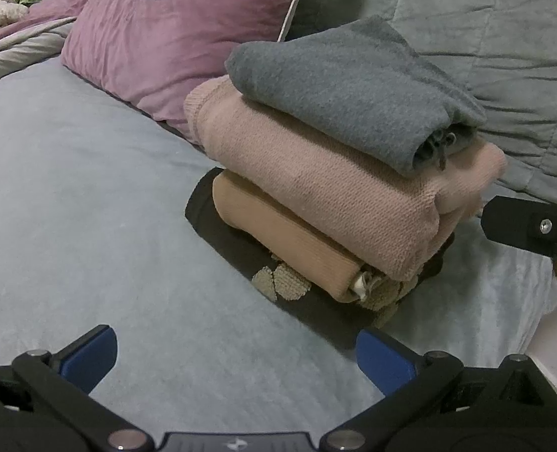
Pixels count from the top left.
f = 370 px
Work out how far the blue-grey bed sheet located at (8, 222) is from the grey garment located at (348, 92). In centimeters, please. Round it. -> That's roughly 45 cm.
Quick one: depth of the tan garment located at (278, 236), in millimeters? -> 311 mm from the camera.
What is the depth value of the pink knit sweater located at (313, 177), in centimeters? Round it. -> I'd estimate 25 cm.
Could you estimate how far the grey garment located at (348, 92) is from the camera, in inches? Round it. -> Approximately 9 in.
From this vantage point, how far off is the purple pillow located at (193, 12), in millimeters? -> Roughly 443 mm.
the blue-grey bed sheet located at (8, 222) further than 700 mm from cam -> No.
